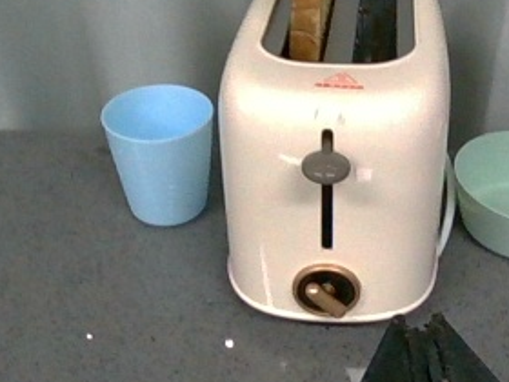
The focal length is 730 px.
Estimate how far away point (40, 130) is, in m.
0.651
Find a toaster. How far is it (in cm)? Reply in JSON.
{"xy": [339, 208], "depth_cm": 39.0}
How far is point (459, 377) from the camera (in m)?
0.083
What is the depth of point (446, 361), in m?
0.086
